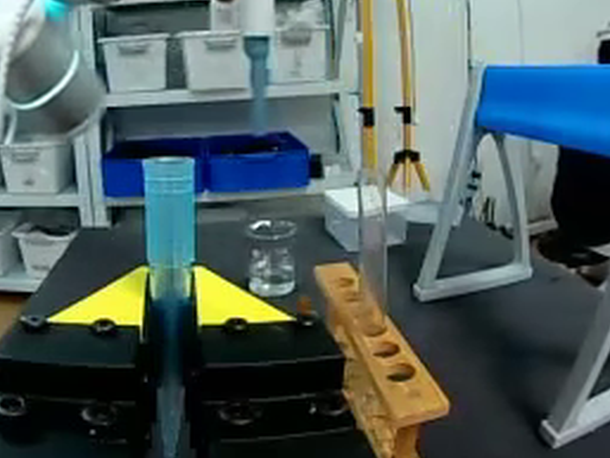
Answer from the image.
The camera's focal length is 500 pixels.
- the rack seen at (383, 357)-to-spot at pixel (119, 188) depth gap: 1.59 m
- the spot at pixel (452, 447) depth (from camera): 0.35 m
- the spot at pixel (509, 13) vs the spot at pixel (385, 221) depth delta: 2.32 m
- the spot at pixel (119, 188) ↔ the rack seen at (383, 357) distance: 1.81 m
- depth at the spot at pixel (430, 110): 2.70 m
- the spot at pixel (397, 179) to the spot at pixel (107, 155) depth separation: 0.46 m
